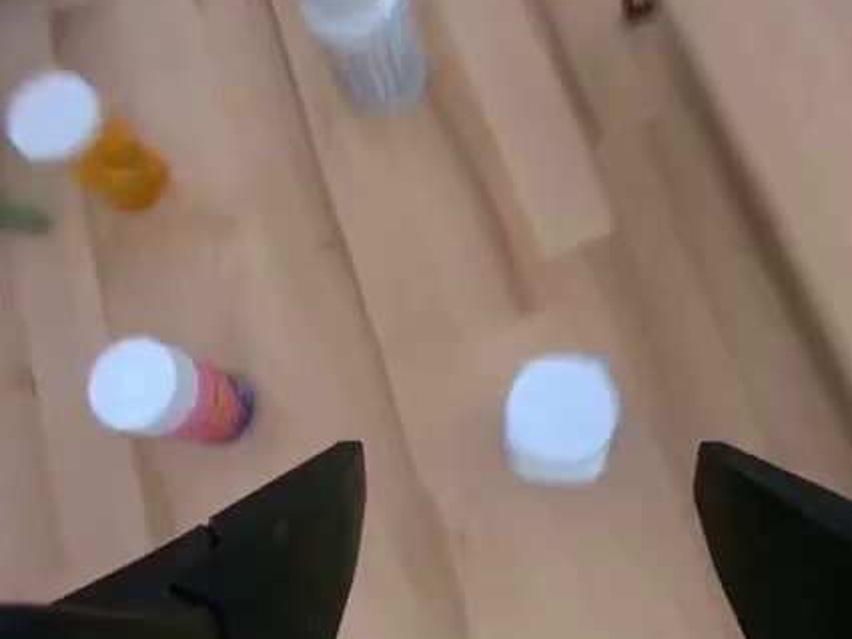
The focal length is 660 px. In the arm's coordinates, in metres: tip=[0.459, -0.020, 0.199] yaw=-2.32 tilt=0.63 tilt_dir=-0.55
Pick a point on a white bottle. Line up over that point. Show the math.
White bottle: pixel (558, 415)
Spot straight below the gripper: (559, 506)
Gap right in the picture: about 0.001 m
Gap up in the picture: about 0.028 m
Picture right, in the arm's axes = (cos(yaw), sin(yaw)) = (cos(-2.32), sin(-2.32)) = (-0.681, -0.732)
Picture up, in the arm's axes = (-sin(yaw), cos(yaw)) = (0.732, -0.681)
Move = gap right * picture right + gap up * picture up = 0.001 * (-0.681, -0.732) + 0.028 * (0.732, -0.681) = (0.020, -0.020) m
Target = tip + move = (0.459, -0.020) + (0.020, -0.020) = (0.479, -0.040) m
Distance to move = sqrt(0.020^2 + (-0.020)^2) = 0.028 m
Already lined up (within 0.02 m)? 0.028 >= 0.02, so no
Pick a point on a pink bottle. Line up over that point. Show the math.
Pink bottle: pixel (171, 391)
Spot straight below the gripper: (559, 506)
Gap right in the picture: about -0.151 m
Gap up in the picture: about 0.042 m
Picture right, in the arm's axes = (cos(yaw), sin(yaw)) = (cos(-2.32), sin(-2.32)) = (-0.681, -0.732)
Picture up, in the arm's axes = (-sin(yaw), cos(yaw)) = (0.732, -0.681)
Move = gap right * picture right + gap up * picture up = -0.151 * (-0.681, -0.732) + 0.042 * (0.732, -0.681) = (0.134, 0.082) m
Target = tip + move = (0.459, -0.020) + (0.134, 0.082) = (0.593, 0.062) m
Distance to move = sqrt(0.134^2 + 0.082^2) = 0.157 m
Already lined up (within 0.02 m)? 0.157 >= 0.02, so no
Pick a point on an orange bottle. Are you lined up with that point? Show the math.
Orange bottle: pixel (97, 145)
Spot straight below the gripper: (559, 506)
Gap right in the picture: about -0.218 m
Gap up in the picture: about 0.169 m
Picture right, in the arm's axes = (cos(yaw), sin(yaw)) = (cos(-2.32), sin(-2.32)) = (-0.681, -0.732)
Picture up, in the arm's axes = (-sin(yaw), cos(yaw)) = (0.732, -0.681)
Move = gap right * picture right + gap up * picture up = -0.218 * (-0.681, -0.732) + 0.169 * (0.732, -0.681) = (0.272, 0.044) m
Target = tip + move = (0.459, -0.020) + (0.272, 0.044) = (0.731, 0.024) m
Distance to move = sqrt(0.272^2 + 0.044^2) = 0.276 m
Lined up (within 0.02 m)? 0.276 >= 0.02, so no
